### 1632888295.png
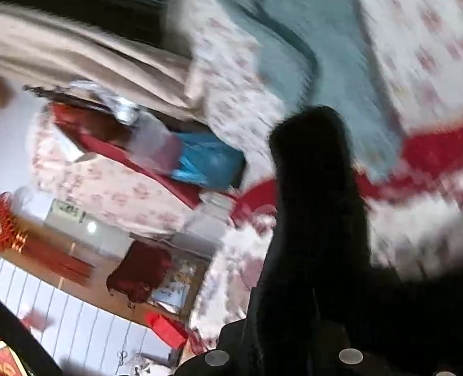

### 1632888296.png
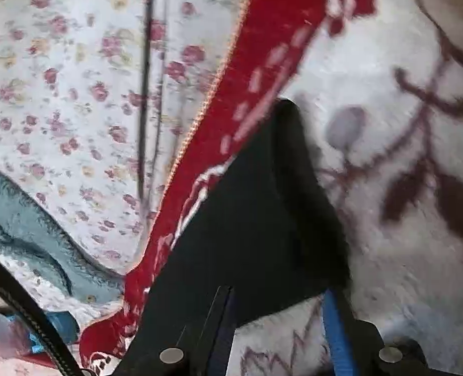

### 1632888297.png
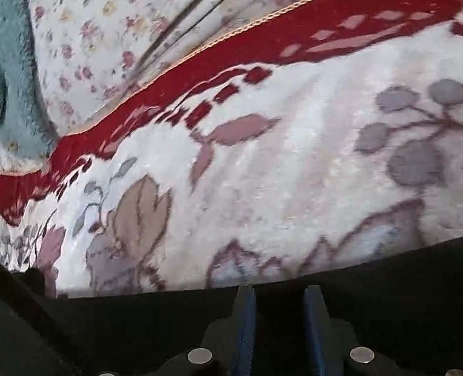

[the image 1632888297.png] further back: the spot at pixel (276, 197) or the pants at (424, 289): The spot at pixel (276, 197).
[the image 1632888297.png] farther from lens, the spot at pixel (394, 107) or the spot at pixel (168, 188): The spot at pixel (168, 188).
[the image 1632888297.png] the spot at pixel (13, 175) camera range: 67.1 cm.
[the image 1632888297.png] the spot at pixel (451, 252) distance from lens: 9.9 cm.
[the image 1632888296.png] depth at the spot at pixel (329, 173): 14.6 cm.
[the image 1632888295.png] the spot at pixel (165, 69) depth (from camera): 102.9 cm.
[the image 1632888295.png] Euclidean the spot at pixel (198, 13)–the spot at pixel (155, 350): 186.2 cm.
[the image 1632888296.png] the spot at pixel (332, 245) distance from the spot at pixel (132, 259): 52.6 cm.
